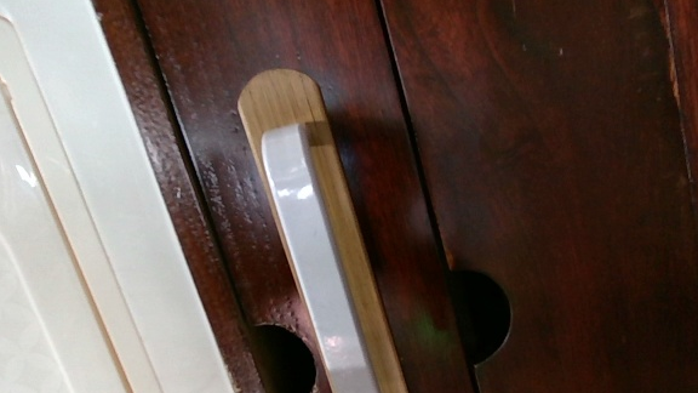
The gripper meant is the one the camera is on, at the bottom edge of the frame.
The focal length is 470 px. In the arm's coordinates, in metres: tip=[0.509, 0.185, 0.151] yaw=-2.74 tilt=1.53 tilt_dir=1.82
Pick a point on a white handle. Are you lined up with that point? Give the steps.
White handle: at (301, 210)
Spot straight below the gripper: (346, 383)
Error right in the image ~ -0.060 m
Error up in the image ~ 0.019 m
Image right, in the arm's axes = (cos(yaw), sin(yaw)) = (cos(-2.74), sin(-2.74)) = (-0.920, -0.391)
Image up, in the arm's axes = (-sin(yaw), cos(yaw)) = (0.391, -0.920)
Move = error right * image right + error up * image up = -0.060 * (-0.920, -0.391) + 0.019 * (0.391, -0.920) = (0.063, 0.006) m
Target = tip + move = (0.509, 0.185) + (0.063, 0.006) = (0.572, 0.191) m
Length of the move = sqrt(0.063**2 + 0.006**2) = 0.063 m
Lined up (within 0.02 m)? 0.063 >= 0.02, so no
